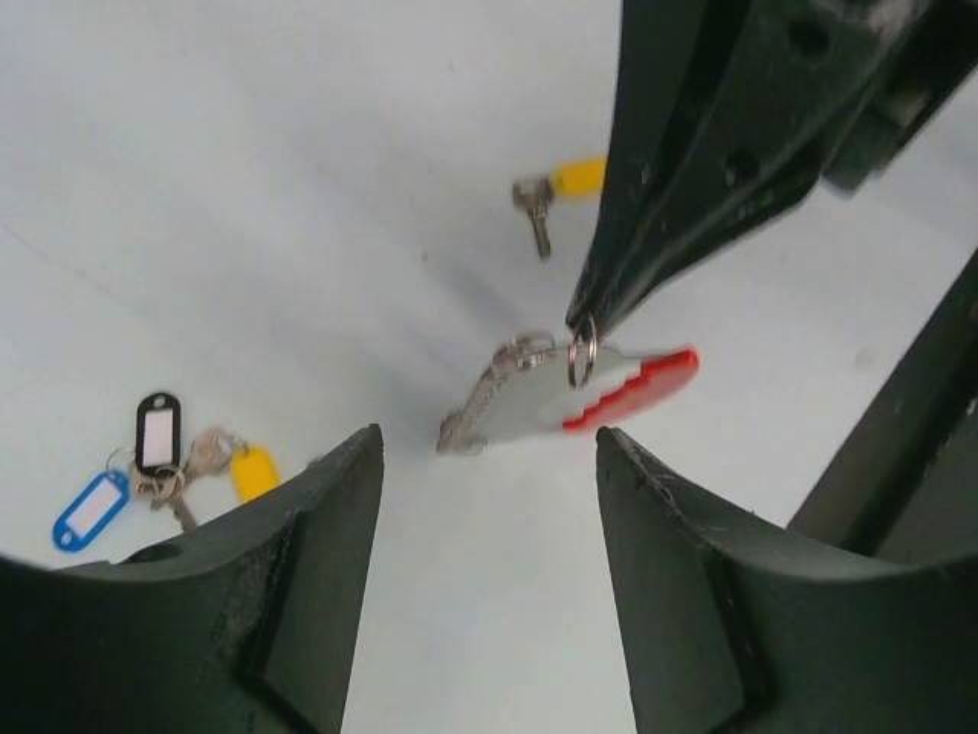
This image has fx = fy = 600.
**Question:** Tap the blue-outlined tag at column 103, row 497 on its left side, camera view. Does the blue-outlined tag at column 103, row 497 end up closer or farther, relative to the yellow-tagged key at column 252, row 467?
**Answer:** closer

**Question:** Annotating this image, I draw a line starting at the gripper and ending at the yellow-tagged key at column 252, row 467. Does it head left or right?
**Answer:** left

**Question:** If a divider were set up midway between the yellow key at column 578, row 179 and the blue-outlined tag at column 103, row 497, which compartment would the yellow key at column 578, row 179 end up in, from the camera's view: left or right?
**Answer:** right

